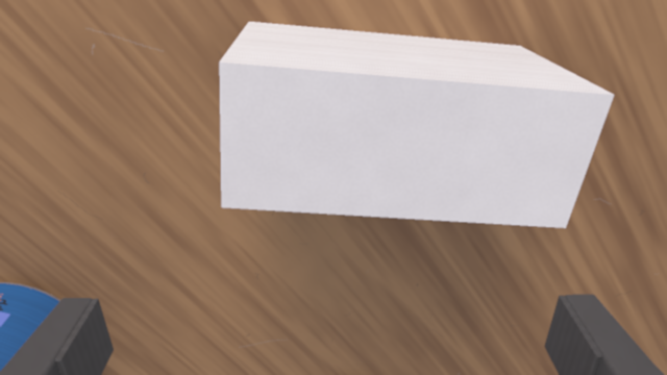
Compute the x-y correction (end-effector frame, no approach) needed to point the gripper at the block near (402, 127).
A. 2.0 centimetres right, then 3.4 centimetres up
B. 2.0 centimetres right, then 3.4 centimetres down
A. 2.0 centimetres right, then 3.4 centimetres up
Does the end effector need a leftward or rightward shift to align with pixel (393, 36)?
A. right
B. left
A. right
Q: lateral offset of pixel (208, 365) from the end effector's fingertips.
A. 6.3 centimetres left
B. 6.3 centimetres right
A. 6.3 centimetres left
